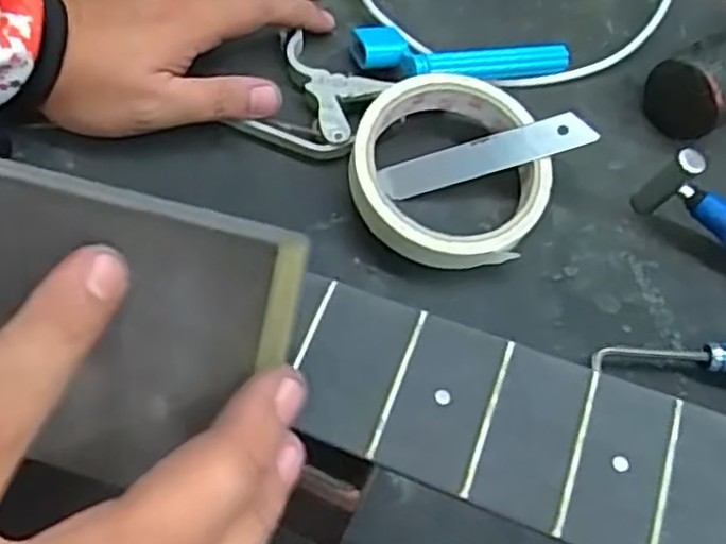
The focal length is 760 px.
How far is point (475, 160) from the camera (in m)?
0.357
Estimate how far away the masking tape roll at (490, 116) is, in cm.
35.2
